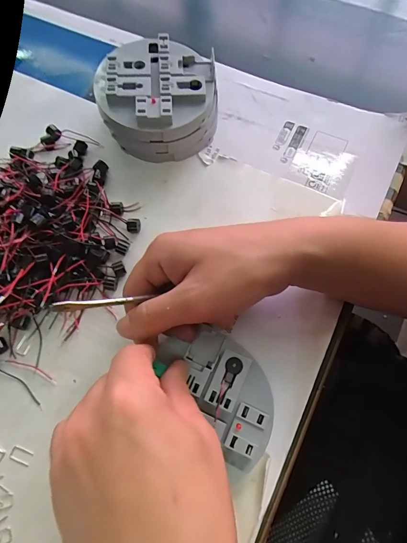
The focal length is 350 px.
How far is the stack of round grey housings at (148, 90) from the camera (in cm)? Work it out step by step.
Edges: (159, 33), (159, 162)
Actual span ≈ 11.8 cm
Span in the image = 162 − 33 = 129 px
Distance = focal length × actual span ÷ span in the image = 350 × 11.8 ÷ 129 = 32.0 cm
